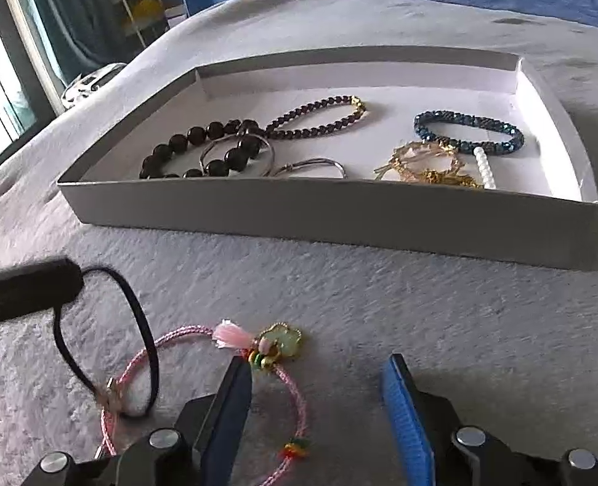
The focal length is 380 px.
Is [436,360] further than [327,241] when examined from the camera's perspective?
No

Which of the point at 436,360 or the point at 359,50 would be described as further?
the point at 359,50

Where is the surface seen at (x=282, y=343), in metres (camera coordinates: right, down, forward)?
(-0.006, 0.036, 0.134)

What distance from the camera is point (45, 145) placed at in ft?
1.217

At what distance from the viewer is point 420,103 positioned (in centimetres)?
25.6

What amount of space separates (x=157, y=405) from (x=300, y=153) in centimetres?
16.7

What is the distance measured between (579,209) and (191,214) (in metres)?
0.172

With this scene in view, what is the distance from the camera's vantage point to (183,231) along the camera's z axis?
7.78 inches

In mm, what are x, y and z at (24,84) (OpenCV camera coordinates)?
(-1492, -895, 1531)

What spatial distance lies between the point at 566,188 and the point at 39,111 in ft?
7.583

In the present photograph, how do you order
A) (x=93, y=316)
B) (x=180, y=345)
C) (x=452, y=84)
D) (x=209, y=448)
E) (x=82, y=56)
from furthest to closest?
(x=82, y=56), (x=452, y=84), (x=93, y=316), (x=180, y=345), (x=209, y=448)

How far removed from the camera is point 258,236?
0.181 m

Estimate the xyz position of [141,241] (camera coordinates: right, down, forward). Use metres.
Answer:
(-0.088, -0.002, 0.201)

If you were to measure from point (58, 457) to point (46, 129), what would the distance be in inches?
19.54

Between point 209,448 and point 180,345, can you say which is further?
point 180,345

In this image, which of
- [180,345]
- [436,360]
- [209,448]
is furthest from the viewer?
[180,345]

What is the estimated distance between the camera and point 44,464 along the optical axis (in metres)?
0.059

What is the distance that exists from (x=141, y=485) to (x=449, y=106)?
27.6 cm

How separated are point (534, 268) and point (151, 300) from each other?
0.171m

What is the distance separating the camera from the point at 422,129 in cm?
21.8

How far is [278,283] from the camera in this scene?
0.159m

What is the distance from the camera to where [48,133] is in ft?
1.295

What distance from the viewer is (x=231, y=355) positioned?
0.137 metres
